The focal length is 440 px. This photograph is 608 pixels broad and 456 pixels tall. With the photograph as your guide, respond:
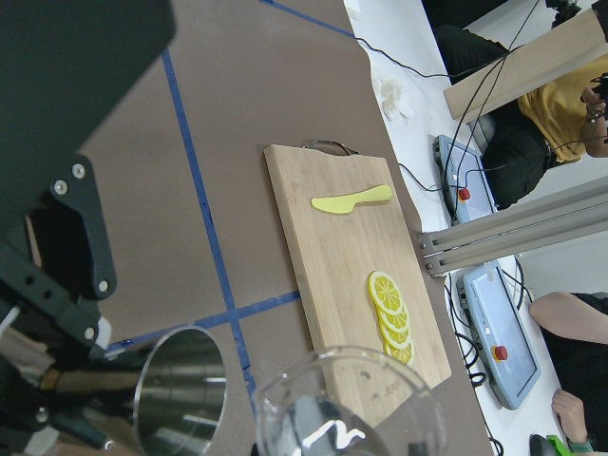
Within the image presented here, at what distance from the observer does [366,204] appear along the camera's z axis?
59.0 centimetres

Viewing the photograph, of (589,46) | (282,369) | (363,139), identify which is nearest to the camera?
(282,369)

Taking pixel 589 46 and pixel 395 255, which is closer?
pixel 395 255

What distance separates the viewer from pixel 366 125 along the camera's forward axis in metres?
0.693

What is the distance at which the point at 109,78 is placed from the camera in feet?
0.253

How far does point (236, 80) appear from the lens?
0.513 m

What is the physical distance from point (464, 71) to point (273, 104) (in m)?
1.081

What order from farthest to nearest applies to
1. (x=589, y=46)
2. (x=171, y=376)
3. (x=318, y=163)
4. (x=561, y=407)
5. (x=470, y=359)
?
(x=561, y=407) > (x=589, y=46) > (x=470, y=359) > (x=318, y=163) > (x=171, y=376)

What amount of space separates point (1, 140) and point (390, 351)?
1.679 ft

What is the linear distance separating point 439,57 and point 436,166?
1.511 ft

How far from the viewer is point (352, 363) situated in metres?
0.261

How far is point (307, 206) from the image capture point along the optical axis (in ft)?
1.657

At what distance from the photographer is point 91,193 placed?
17.3cm

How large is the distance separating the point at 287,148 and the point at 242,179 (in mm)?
73

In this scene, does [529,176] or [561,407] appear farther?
[529,176]

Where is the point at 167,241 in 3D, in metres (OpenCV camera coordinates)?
(-0.121, 0.013, 0.386)

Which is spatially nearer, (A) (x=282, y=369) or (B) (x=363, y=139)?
(A) (x=282, y=369)

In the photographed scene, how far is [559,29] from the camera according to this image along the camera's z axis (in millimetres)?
1076

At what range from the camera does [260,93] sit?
0.537m

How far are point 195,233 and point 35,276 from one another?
26.3 cm

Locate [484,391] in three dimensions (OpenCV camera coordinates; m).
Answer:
(0.369, 0.340, 0.902)

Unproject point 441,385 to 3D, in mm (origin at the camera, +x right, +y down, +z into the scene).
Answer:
(191, 222, 615)

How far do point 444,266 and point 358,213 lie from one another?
18.0cm
